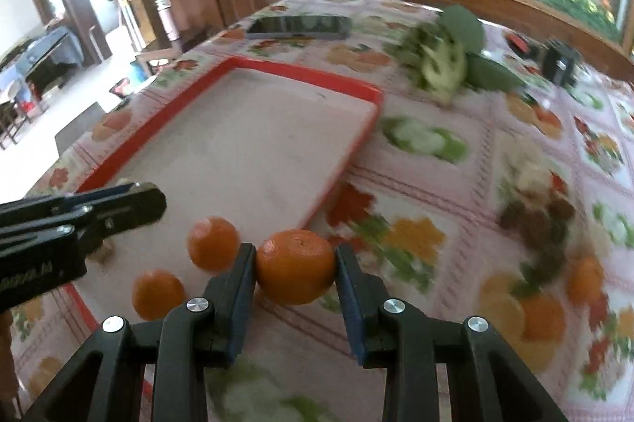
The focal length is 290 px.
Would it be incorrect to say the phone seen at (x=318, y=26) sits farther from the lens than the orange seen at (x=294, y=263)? No.
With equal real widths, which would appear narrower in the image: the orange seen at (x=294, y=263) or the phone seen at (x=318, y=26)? The phone.
